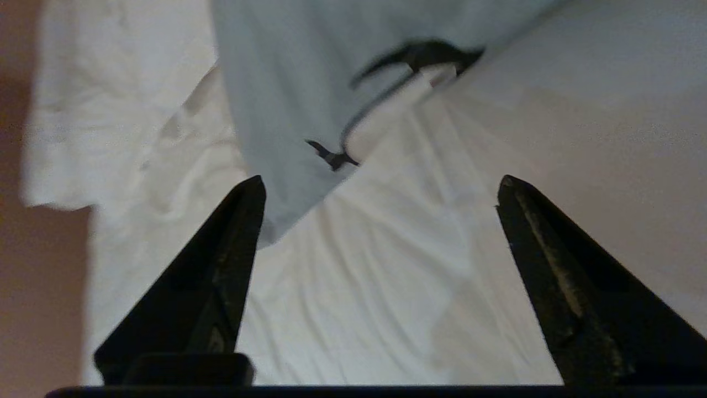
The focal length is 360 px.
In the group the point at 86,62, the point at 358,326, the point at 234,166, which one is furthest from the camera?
the point at 86,62

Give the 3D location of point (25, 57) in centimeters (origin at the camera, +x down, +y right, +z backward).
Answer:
(-80.4, -188.1, -202.2)

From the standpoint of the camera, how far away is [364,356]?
12.49 inches

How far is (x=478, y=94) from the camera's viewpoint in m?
0.260

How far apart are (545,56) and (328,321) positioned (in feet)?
0.950

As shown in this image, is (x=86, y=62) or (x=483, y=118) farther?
(x=86, y=62)

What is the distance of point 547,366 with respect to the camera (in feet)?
0.696

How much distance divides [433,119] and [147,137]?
0.821 metres

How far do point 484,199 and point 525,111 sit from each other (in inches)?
2.53

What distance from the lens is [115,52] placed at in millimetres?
719

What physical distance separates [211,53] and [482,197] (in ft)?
1.757

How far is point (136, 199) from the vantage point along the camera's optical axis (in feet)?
3.169

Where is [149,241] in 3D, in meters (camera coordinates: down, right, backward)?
(0.098, -0.476, -0.821)

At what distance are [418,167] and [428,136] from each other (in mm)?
26

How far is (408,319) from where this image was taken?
287 mm

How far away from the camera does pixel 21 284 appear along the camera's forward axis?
176.9 centimetres

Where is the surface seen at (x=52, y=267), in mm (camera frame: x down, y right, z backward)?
(365, -1616, -1880)

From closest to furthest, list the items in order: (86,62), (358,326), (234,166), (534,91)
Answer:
(534,91)
(358,326)
(234,166)
(86,62)

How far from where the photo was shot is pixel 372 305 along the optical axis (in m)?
0.316

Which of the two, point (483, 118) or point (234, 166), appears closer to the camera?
point (483, 118)

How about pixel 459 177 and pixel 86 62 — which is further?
pixel 86 62

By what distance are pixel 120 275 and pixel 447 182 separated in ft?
3.408

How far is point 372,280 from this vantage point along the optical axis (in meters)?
0.320
